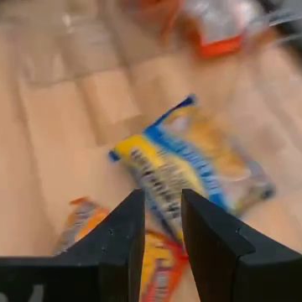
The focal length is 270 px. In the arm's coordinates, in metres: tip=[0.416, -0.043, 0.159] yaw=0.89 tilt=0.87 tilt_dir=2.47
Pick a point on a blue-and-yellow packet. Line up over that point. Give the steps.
Blue-and-yellow packet: at (188, 168)
Going straight down, the gripper lands at: (154, 254)
Error right in the image ≈ 0.035 m
Error up in the image ≈ 0.078 m
Image right, in the arm's axes = (cos(yaw), sin(yaw)) = (cos(0.89), sin(0.89)) = (0.629, 0.777)
Image up, in the arm's axes = (-sin(yaw), cos(yaw)) = (-0.777, 0.629)
Move = error right · image right + error up · image up = 0.035 · (0.629, 0.777) + 0.078 · (-0.777, 0.629) = (-0.039, 0.076) m
Goal = tip + move = (0.416, -0.043) + (-0.039, 0.076) = (0.377, 0.033) m
Distance to move = √((-0.039)² + 0.076²) = 0.085 m
Lined up already (within 0.02 m)? 0.085 ≥ 0.02, so no
